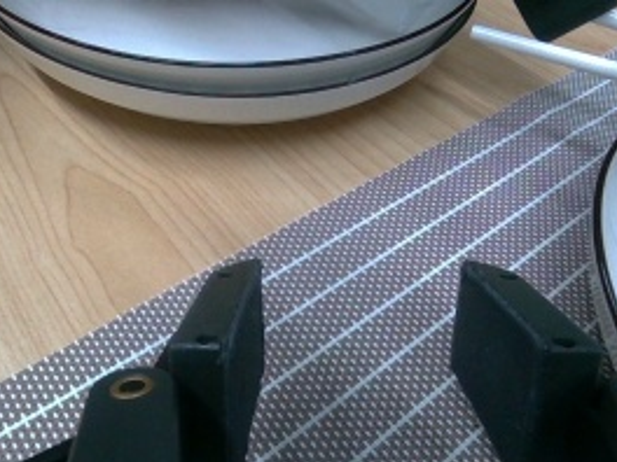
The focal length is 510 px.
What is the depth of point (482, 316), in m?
0.088
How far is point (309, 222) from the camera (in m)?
0.152
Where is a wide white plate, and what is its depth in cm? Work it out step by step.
Position in the image: (340, 61)
Opposite edges: (38, 46), (428, 46)
Size in pixels = 428 − 38 = 390 px
Real size ≈ 11.0 cm
Distance from the camera = focal length × real size / size in pixels = 510 × 11.0 / 390 = 14.4 cm
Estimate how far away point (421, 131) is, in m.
0.181
